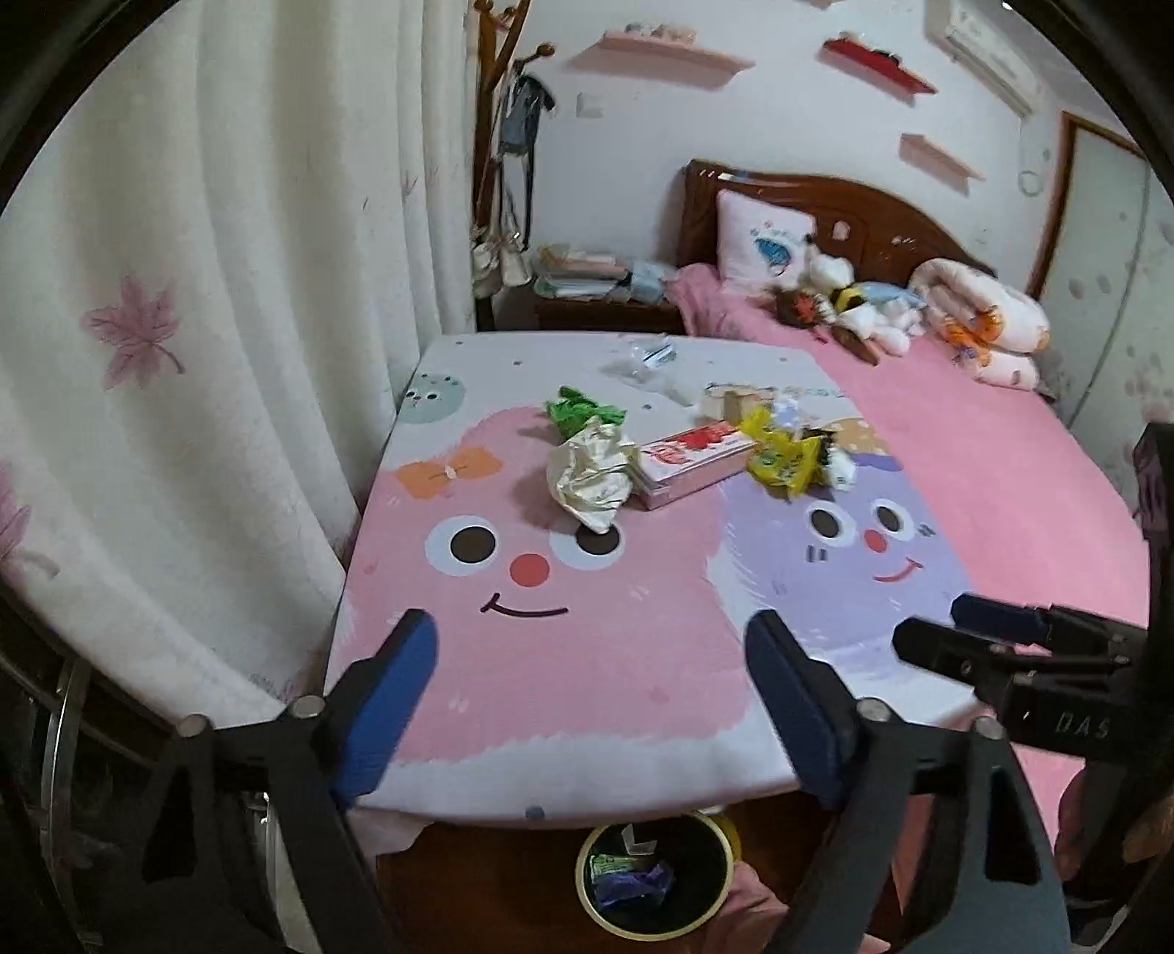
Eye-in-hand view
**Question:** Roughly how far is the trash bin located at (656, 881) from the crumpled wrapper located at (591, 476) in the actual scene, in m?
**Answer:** The distance is about 0.725 m.

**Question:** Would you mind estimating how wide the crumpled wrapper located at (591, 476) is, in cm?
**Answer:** 7.7 cm wide.

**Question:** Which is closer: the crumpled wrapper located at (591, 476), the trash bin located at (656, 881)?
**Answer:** The crumpled wrapper is the nearer one.

